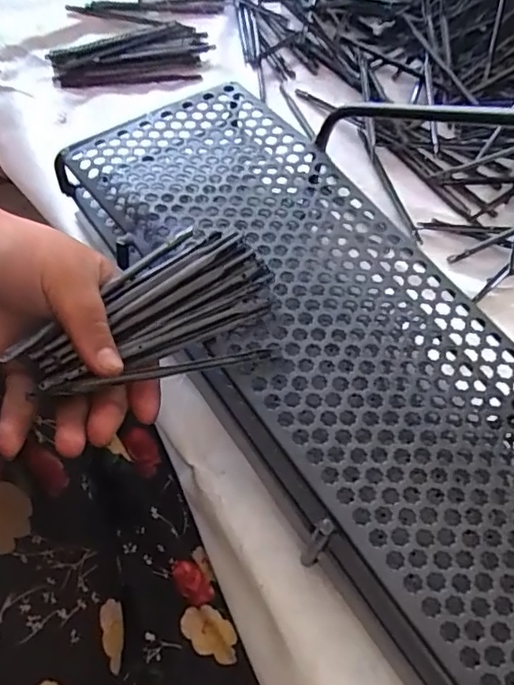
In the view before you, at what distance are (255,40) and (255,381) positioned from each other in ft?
1.355

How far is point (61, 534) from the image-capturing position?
31.8 cm

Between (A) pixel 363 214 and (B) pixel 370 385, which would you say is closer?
(B) pixel 370 385

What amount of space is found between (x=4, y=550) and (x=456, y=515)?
0.742 feet

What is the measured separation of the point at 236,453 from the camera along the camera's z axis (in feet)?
1.207

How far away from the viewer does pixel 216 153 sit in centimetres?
39.4

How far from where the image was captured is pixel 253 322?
0.322 m

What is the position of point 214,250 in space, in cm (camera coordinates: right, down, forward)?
(-2.4, -5.1, 32.3)

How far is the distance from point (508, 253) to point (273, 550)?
0.957ft

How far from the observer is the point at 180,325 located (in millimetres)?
314

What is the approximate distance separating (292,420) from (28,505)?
0.498 feet

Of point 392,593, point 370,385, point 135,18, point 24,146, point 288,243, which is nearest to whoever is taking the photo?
point 392,593

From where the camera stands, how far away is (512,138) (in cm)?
49.3

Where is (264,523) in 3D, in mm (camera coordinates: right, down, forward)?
(4, 109, 341)

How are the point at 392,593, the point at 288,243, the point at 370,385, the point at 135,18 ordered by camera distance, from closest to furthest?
the point at 392,593, the point at 370,385, the point at 288,243, the point at 135,18

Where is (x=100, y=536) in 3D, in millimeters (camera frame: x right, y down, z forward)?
(-97, 120, 348)

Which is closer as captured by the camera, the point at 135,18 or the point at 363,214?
the point at 363,214

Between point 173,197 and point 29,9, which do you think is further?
point 29,9

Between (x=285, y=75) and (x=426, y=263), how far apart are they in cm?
29.5

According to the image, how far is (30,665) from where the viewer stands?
0.270 meters

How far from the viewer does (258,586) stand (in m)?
0.325

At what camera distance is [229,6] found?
1.964 ft

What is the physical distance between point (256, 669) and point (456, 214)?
363 mm
